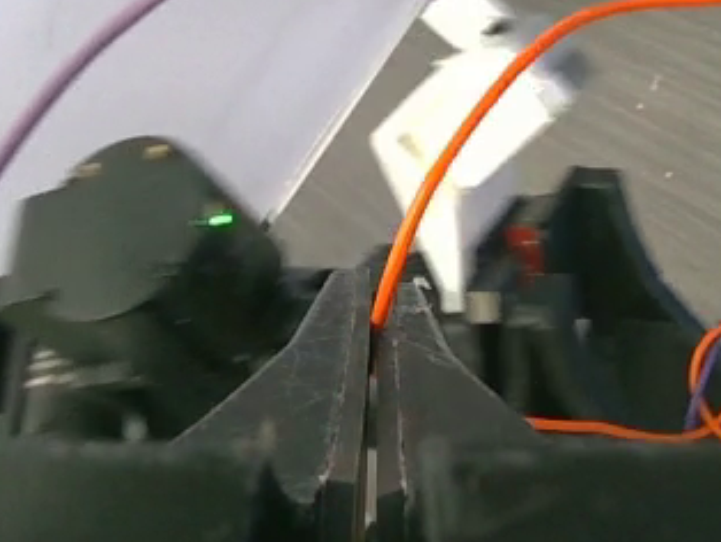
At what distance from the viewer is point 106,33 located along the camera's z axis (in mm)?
682

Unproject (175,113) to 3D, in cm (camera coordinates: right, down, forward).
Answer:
(-15.5, -13.3, 75.1)

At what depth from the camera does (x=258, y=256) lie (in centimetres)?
25.3

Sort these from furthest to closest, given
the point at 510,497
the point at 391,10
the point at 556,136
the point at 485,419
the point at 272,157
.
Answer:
the point at 272,157
the point at 391,10
the point at 556,136
the point at 485,419
the point at 510,497

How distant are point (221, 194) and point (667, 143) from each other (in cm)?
37.6

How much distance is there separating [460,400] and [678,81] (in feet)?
1.662

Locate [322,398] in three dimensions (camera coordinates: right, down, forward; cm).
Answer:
(-0.4, 1.3, 9.5)

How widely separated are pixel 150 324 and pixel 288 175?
0.556m

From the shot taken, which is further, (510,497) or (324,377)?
(324,377)

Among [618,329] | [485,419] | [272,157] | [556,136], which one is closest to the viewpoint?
[485,419]

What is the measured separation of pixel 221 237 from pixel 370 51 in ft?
1.841

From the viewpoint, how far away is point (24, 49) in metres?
0.664

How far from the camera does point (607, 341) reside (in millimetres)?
295

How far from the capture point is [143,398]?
10.80 inches

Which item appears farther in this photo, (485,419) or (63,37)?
(63,37)

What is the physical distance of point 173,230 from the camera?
23.2cm

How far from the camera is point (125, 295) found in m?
0.229

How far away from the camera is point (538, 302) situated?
226 mm

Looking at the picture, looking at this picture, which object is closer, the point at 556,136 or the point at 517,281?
the point at 517,281

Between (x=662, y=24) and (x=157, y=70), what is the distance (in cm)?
39.3

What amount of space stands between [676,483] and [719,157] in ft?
1.708

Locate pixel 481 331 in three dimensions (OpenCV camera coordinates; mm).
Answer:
(31, 15, 232)

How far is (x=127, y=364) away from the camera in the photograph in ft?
0.842
